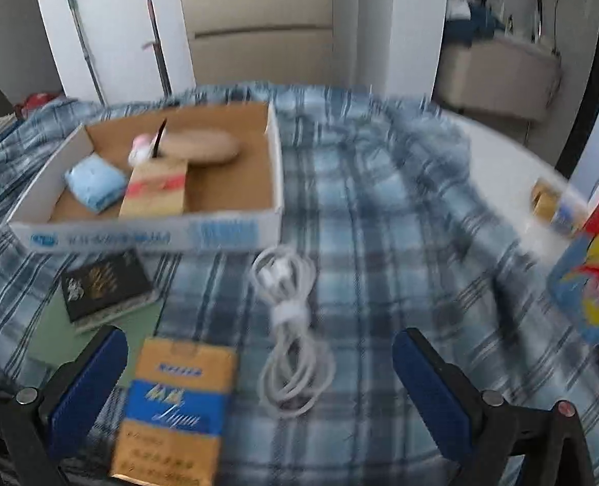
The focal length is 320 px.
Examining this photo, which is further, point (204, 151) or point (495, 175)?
point (495, 175)

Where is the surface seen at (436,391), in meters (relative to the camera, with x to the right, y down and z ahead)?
(0.039, 0.041, 0.075)

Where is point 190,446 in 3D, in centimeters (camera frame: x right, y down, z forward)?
(-5.0, 10.1, 12.4)

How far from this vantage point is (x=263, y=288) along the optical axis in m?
0.20

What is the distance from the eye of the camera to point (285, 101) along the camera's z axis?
14.99 inches

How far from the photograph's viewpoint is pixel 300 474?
0.442 ft

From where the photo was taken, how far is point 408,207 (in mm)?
269

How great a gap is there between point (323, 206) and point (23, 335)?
27.5 cm

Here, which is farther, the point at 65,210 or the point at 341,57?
the point at 341,57

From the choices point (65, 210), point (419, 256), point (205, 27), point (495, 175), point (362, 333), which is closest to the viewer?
point (362, 333)

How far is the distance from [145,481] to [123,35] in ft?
5.89

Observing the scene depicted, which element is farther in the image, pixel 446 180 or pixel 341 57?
pixel 341 57

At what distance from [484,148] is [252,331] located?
382 mm

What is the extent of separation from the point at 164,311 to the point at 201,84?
1097mm

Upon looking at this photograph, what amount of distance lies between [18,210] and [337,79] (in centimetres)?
168.6

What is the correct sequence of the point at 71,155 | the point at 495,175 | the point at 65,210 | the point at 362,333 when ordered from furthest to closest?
the point at 495,175 → the point at 71,155 → the point at 65,210 → the point at 362,333

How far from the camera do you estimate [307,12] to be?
34.29 inches

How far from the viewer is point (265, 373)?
0.17m

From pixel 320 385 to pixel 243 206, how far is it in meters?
0.16

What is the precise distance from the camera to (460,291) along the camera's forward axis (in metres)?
0.20

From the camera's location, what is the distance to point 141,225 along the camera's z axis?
19.9 cm

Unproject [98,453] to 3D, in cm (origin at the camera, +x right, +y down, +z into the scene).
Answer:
(-11.2, 12.6, 12.5)

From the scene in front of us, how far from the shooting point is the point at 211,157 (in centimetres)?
27.5
